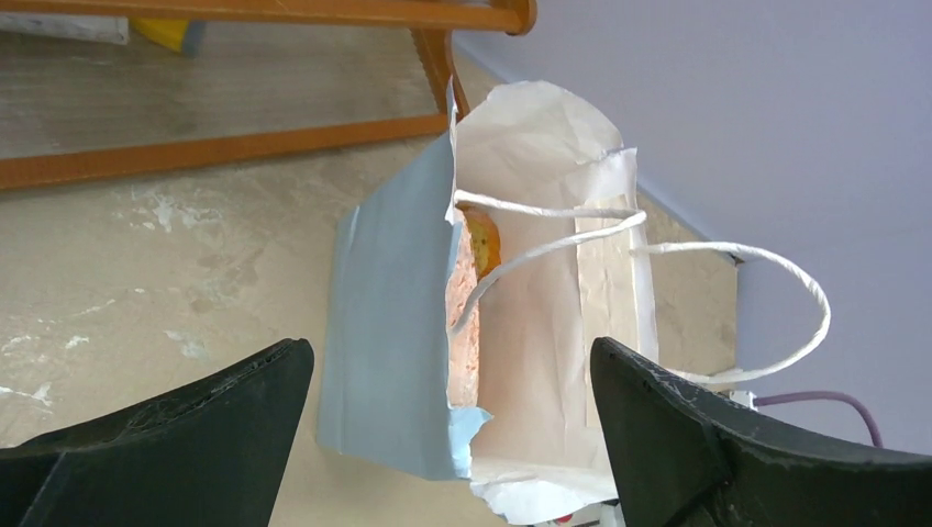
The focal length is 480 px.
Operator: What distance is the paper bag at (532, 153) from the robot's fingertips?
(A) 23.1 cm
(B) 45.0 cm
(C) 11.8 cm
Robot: (A) 23.1 cm
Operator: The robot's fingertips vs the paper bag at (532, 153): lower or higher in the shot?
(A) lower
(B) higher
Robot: (A) lower
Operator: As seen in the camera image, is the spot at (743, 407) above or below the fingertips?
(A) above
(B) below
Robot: (B) below
